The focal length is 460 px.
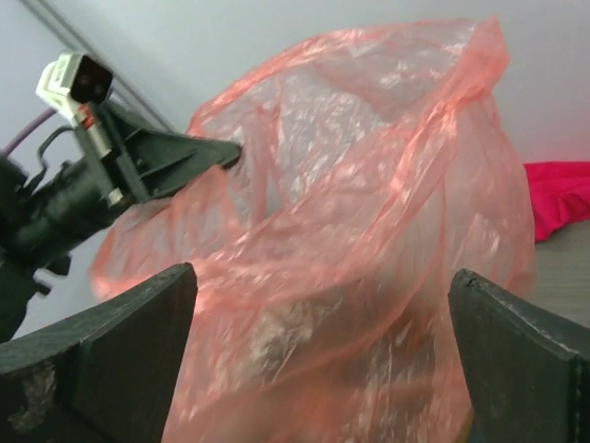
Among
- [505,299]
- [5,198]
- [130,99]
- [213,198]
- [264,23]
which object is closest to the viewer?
[505,299]

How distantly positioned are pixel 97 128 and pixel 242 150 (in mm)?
114

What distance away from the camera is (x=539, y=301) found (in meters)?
0.588

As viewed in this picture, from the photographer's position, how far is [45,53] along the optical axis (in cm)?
80.4

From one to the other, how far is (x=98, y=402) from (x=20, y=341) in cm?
1.8

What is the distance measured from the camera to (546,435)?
0.264ft

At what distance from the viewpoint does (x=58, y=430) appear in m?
0.078

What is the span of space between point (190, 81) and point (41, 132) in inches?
10.32

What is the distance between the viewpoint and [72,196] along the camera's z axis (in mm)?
373

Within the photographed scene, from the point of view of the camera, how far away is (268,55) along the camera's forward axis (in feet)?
2.348

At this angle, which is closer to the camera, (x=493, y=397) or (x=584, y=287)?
(x=493, y=397)

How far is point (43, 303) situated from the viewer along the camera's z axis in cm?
80.0

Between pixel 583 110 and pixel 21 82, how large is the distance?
857 millimetres

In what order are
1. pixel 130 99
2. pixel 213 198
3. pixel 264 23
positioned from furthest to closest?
pixel 130 99 → pixel 264 23 → pixel 213 198

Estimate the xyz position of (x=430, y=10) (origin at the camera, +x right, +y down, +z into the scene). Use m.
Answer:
(0.168, -0.262, 0.550)

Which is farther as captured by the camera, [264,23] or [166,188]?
[264,23]

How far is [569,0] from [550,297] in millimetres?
364

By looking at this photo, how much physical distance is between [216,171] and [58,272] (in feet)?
0.593

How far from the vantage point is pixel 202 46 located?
754mm

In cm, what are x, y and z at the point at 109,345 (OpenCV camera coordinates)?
(-3.7, 2.5, 9.4)

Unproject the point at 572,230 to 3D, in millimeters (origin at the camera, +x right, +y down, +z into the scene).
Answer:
(396, 13, 618)

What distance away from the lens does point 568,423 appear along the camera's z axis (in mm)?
73

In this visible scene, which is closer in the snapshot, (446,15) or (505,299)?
(505,299)
